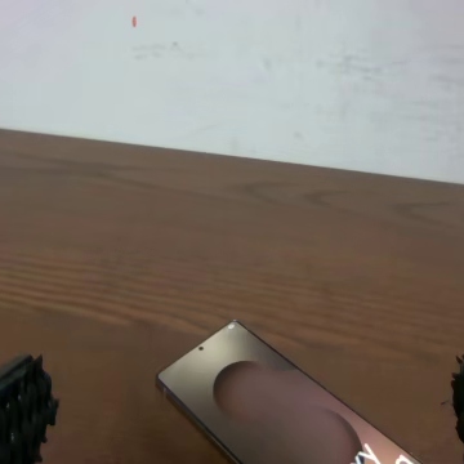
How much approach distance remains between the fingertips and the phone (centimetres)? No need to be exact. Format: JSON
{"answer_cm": 11}

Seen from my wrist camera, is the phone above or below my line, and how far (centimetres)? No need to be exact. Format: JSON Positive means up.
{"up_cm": -14}

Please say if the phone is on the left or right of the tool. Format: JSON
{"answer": "right"}

